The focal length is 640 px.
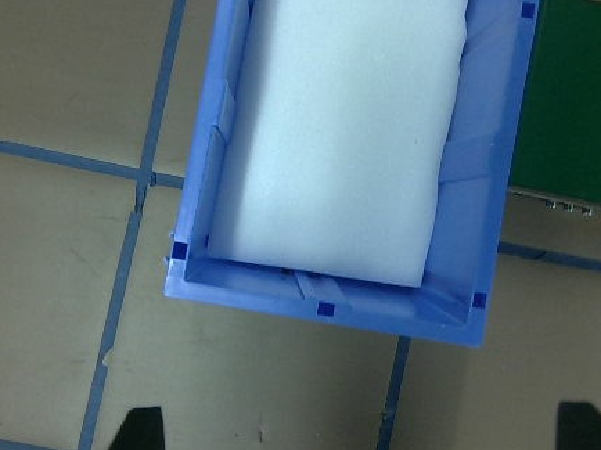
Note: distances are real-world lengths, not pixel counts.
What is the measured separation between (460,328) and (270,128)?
8.10 inches

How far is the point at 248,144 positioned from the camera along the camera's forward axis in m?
0.488

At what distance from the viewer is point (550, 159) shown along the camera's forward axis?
0.466 meters

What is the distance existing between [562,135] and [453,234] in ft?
0.373

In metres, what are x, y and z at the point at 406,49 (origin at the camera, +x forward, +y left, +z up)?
(0.495, -0.083, 0.138)

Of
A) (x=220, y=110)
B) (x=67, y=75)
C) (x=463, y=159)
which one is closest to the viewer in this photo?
(x=220, y=110)

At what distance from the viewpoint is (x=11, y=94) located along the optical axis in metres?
0.514

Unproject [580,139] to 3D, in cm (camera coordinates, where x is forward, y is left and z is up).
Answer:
(46.7, -20.7, 6.3)

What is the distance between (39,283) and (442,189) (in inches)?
12.91

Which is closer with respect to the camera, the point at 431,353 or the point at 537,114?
the point at 537,114

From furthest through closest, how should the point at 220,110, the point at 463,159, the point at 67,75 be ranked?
the point at 67,75
the point at 463,159
the point at 220,110

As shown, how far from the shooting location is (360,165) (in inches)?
19.45

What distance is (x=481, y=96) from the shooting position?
0.442 m

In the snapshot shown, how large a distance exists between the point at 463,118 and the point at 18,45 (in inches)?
14.06

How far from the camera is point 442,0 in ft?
1.625

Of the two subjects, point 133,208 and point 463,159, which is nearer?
point 463,159

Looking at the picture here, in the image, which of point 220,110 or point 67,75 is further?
point 67,75

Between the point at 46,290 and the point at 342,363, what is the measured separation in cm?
24.6

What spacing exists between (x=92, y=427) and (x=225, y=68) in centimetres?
31.4

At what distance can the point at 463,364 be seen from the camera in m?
0.538

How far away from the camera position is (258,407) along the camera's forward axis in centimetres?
53.0

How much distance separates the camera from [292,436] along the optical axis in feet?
1.745

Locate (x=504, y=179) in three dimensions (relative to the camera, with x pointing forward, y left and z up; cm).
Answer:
(39.9, -12.8, 2.9)
